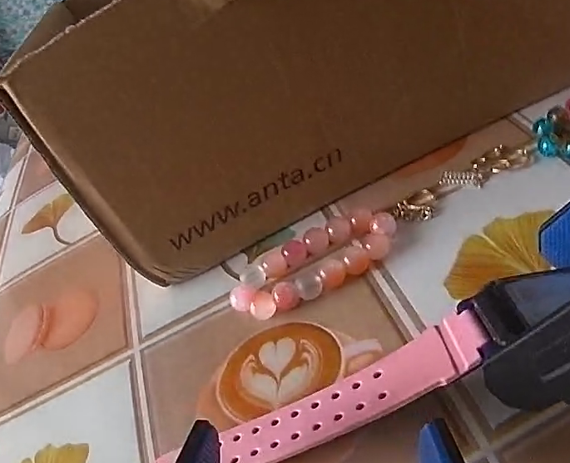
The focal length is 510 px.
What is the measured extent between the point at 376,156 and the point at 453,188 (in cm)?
3.6

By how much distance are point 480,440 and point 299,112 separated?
5.29 inches

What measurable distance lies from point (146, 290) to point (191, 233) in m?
0.042

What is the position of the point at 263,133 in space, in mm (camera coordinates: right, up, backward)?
(-9, 38, -197)

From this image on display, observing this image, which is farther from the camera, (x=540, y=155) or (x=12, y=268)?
(x=12, y=268)

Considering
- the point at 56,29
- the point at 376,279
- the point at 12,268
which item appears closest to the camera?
the point at 376,279

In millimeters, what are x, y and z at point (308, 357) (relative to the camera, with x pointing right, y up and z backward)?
(8, -44, -174)

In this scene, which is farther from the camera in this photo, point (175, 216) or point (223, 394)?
point (175, 216)

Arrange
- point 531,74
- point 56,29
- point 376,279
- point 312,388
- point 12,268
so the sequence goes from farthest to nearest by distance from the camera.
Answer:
point 12,268, point 56,29, point 531,74, point 376,279, point 312,388

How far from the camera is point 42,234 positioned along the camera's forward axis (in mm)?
315

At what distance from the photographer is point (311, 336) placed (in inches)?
7.09

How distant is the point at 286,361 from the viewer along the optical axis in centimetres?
17.6

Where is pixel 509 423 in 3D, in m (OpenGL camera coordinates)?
(0.065, -0.054, -0.129)

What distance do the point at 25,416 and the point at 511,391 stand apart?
8.04 inches

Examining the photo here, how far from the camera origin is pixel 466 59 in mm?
204

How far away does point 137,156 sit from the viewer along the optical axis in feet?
0.608

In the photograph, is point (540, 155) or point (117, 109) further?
point (540, 155)

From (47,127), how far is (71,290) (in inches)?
4.63

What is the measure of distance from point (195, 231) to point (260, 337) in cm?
5.5

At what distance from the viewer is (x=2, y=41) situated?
175.7cm

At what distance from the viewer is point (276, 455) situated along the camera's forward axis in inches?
5.30

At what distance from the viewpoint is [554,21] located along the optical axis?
0.203 m

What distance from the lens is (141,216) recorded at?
0.658 feet
